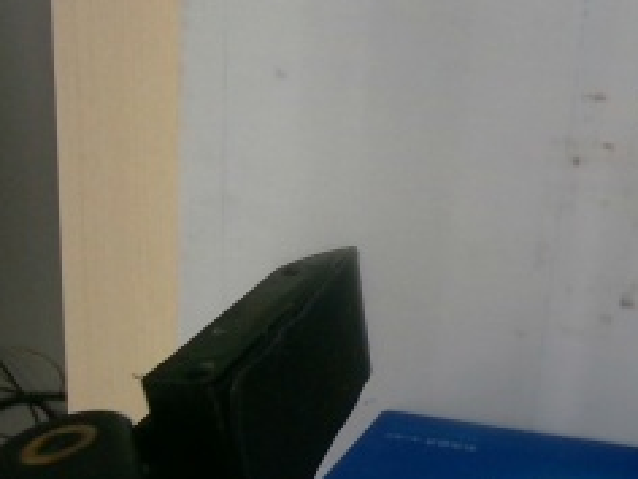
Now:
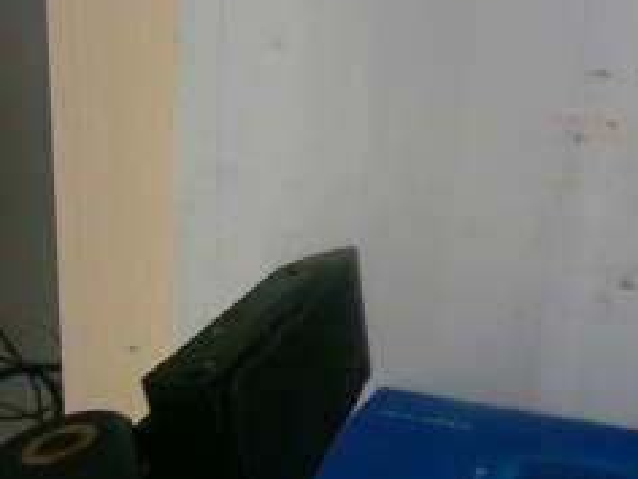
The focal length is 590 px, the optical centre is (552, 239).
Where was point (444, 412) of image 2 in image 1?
[449, 434]
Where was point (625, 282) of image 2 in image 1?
[625, 301]
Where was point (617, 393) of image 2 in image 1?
[620, 411]
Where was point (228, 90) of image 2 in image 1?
[231, 120]
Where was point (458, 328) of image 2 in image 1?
[461, 350]
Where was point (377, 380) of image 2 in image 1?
[380, 400]
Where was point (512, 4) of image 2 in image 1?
[508, 31]
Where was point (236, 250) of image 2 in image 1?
[240, 277]
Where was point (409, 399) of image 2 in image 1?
[413, 421]
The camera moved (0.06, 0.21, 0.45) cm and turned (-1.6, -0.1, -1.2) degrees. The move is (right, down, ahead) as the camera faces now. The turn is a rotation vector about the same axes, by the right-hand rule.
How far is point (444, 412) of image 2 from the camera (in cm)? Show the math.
In image 1: (449, 434)
Lens distortion: small
Without the rotation = (449, 434) rotated by (1.6, 0.1, 1.2) degrees = (447, 414)
Shift in x = 447 − 444 = 3 px, too small to triangulate
Depth by eye ≈ 30.1 cm
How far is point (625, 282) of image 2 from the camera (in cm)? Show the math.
In image 1: (625, 301)
Lens distortion: small
Without the rotation = (625, 301) rotated by (1.6, 0.1, 1.2) degrees = (625, 286)
Shift in y = 286 − 282 = 4 px, too small to triangulate
Depth by eye ≈ 29.5 cm
